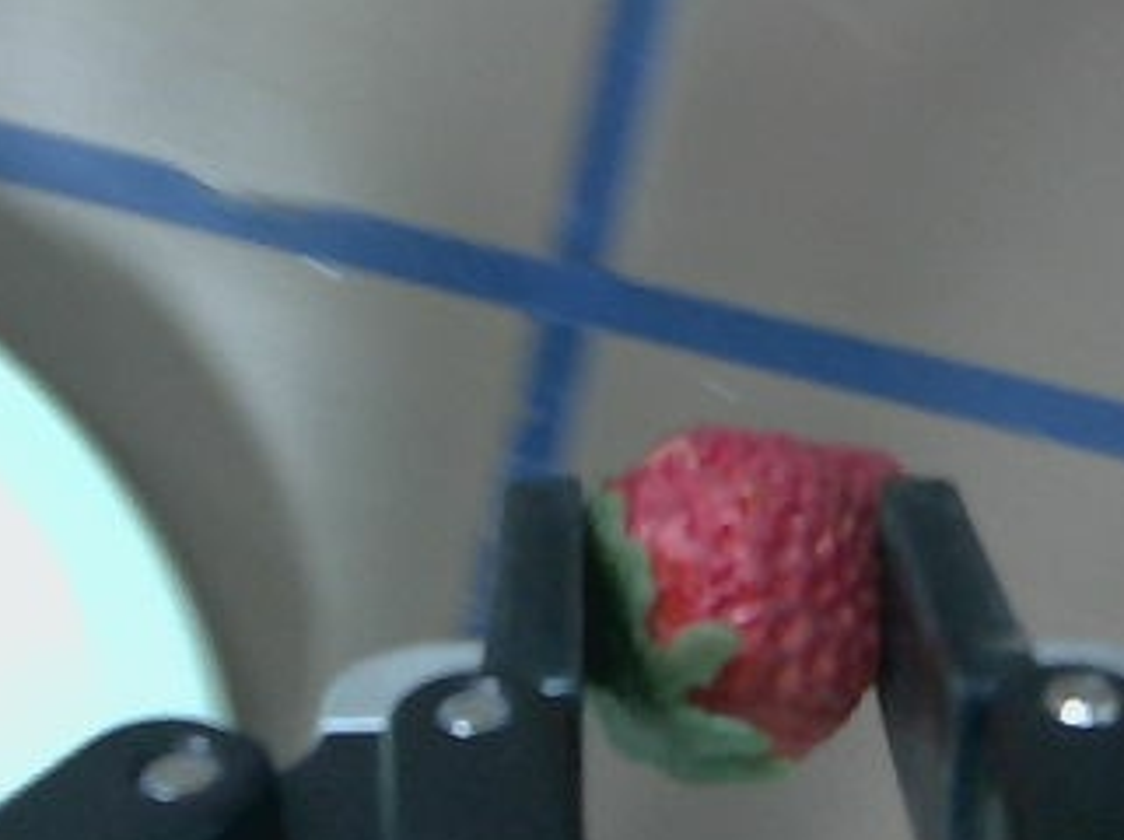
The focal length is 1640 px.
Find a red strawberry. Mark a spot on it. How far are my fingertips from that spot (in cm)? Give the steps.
Where the fingertips would meet: at (733, 581), depth ≈ 15.9 cm
Red strawberry: at (740, 572), depth ≈ 14.0 cm
Forward = object depth - fingertip depth = 14.0 - 15.9 = -1.9 cm
Right of the fingertips ≈ -0.1 cm
Down from the fingertips ≈ -0.5 cm
Distance = √(forward² + right² + down²) = √((-1.9)² + (-0.1)² + (-0.5)²) = 2.0 cm
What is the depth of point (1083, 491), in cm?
27.6
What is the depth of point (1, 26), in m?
0.255
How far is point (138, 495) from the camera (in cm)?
27.6
